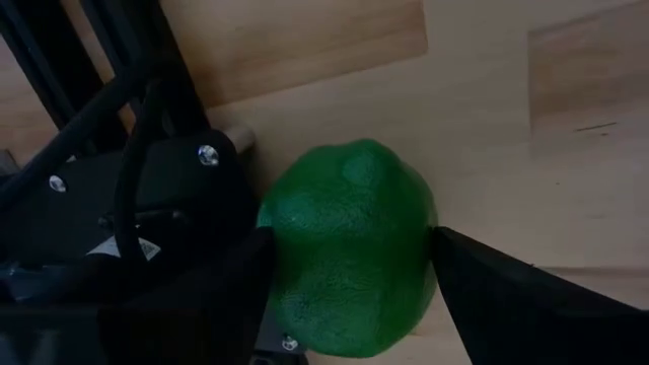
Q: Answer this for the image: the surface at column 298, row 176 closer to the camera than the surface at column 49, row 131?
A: Yep.
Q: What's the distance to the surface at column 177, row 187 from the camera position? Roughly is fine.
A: 0.12 m.
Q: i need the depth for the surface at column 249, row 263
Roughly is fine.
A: 0.08 m.
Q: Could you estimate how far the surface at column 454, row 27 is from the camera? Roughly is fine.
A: 0.10 m.
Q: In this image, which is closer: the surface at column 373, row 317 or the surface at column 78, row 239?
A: The surface at column 373, row 317.
